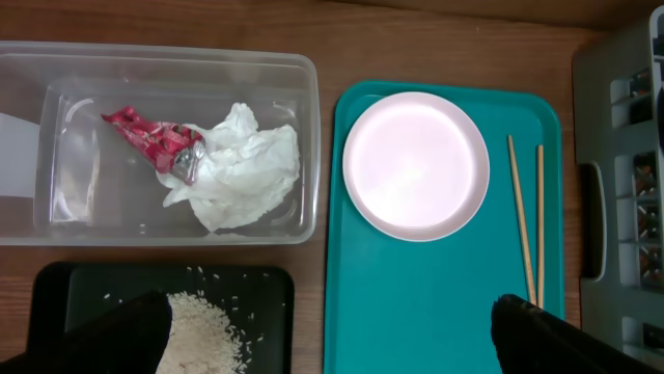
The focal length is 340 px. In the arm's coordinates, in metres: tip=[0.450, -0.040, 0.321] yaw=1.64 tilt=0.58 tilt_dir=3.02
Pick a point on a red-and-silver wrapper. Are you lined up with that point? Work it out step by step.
Red-and-silver wrapper: at (167, 141)
Spot straight below the gripper: (300, 244)
Gap right in the image ≈ -0.145 m
Gap up in the image ≈ 0.110 m
Image right, in the arm's axes = (cos(yaw), sin(yaw)) = (cos(1.64), sin(1.64)) = (-0.069, 0.998)
Image up, in the arm's axes = (-sin(yaw), cos(yaw)) = (-0.998, -0.069)
Move = gap right * image right + gap up * image up = -0.145 * (-0.069, 0.998) + 0.110 * (-0.998, -0.069) = (-0.100, -0.152) m
New position = tip + move = (0.450, -0.040) + (-0.100, -0.152) = (0.350, -0.192) m
Distance to move = sqrt((-0.100)^2 + (-0.152)^2) = 0.182 m
Lined up (within 0.02 m)? 0.182 >= 0.02, so no
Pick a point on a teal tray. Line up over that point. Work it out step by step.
Teal tray: at (413, 292)
Spot straight below the gripper: (300, 244)
Gap right in the image ≈ 0.141 m
Gap up in the image ≈ -0.059 m
Image right, in the arm's axes = (cos(yaw), sin(yaw)) = (cos(1.64), sin(1.64)) = (-0.069, 0.998)
Image up, in the arm's axes = (-sin(yaw), cos(yaw)) = (-0.998, -0.069)
Move = gap right * image right + gap up * image up = 0.141 * (-0.069, 0.998) + (-0.059) * (-0.998, -0.069) = (0.049, 0.145) m
New position = tip + move = (0.450, -0.040) + (0.049, 0.145) = (0.499, 0.105) m
Distance to move = sqrt(0.049^2 + 0.145^2) = 0.153 m
Already lined up (within 0.02 m)? 0.153 >= 0.02, so no
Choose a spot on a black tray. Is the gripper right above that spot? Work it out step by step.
Black tray: at (73, 285)
Spot straight below the gripper: (300, 244)
Gap right in the image ≈ -0.261 m
Gap up in the image ≈ -0.047 m
Image right, in the arm's axes = (cos(yaw), sin(yaw)) = (cos(1.64), sin(1.64)) = (-0.069, 0.998)
Image up, in the arm's axes = (-sin(yaw), cos(yaw)) = (-0.998, -0.069)
Move = gap right * image right + gap up * image up = -0.261 * (-0.069, 0.998) + (-0.047) * (-0.998, -0.069) = (0.065, -0.257) m
New position = tip + move = (0.450, -0.040) + (0.065, -0.257) = (0.515, -0.297) m
Distance to move = sqrt(0.065^2 + (-0.257)^2) = 0.265 m
Lined up (within 0.02 m)? 0.265 >= 0.02, so no
